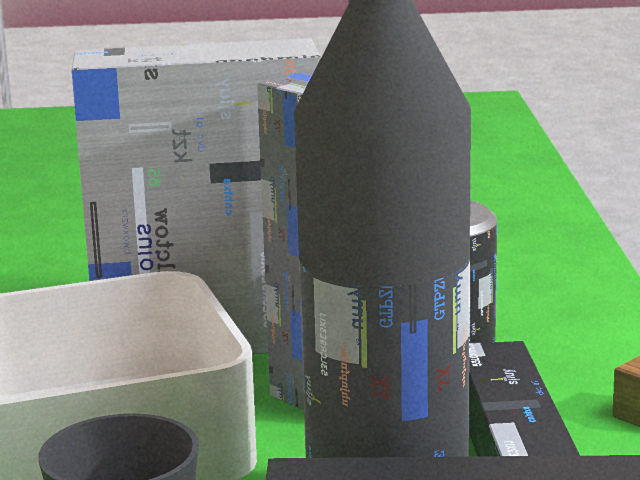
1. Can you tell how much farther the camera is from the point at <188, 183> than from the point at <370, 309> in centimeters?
25 centimeters behind.
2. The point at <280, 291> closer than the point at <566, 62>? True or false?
True
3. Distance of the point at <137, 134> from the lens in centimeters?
It's 98 centimeters away.
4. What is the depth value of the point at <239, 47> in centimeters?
100 centimeters.
